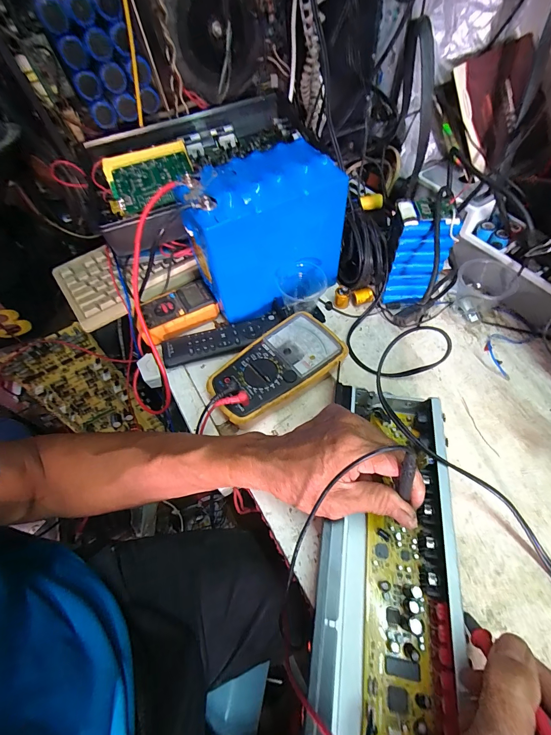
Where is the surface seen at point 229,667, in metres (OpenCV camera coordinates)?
(-0.061, 0.395, 0.431)

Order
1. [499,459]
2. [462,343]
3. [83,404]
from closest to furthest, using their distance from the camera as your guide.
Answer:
[499,459]
[462,343]
[83,404]

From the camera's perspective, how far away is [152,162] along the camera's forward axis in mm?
482

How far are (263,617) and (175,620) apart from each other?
0.384 ft

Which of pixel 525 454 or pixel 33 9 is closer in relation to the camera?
pixel 525 454

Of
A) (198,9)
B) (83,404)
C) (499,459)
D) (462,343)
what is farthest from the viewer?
(83,404)

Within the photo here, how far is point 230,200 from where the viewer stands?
1.133 ft

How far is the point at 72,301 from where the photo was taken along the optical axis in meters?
0.492

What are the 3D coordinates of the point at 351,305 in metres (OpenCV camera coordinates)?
(0.111, -0.091, 0.479)

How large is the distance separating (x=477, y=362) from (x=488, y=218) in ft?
0.672

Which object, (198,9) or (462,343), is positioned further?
(198,9)

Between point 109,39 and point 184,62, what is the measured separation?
0.342ft

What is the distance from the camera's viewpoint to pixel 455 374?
40.6cm

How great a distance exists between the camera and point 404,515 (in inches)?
10.30

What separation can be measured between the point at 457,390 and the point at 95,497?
0.417 meters

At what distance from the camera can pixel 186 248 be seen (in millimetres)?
470

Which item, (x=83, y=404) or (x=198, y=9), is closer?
(x=198, y=9)

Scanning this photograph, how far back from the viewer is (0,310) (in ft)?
1.702

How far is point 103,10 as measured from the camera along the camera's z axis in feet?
1.455

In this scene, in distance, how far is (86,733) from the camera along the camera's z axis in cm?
27.1

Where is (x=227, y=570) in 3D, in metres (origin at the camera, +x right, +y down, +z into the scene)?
(-0.067, 0.286, 0.461)

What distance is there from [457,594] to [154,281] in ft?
1.685

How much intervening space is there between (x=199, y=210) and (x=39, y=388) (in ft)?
1.610
